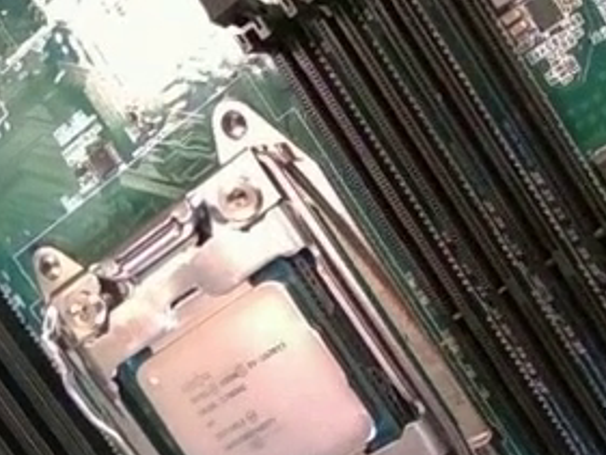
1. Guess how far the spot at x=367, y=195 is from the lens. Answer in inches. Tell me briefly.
6.3 inches from the camera.
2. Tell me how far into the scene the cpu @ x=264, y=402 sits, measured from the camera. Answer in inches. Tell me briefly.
About 6.9 inches from the camera.
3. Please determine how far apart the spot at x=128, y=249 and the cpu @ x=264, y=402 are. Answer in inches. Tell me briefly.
They're about 1.7 inches apart.
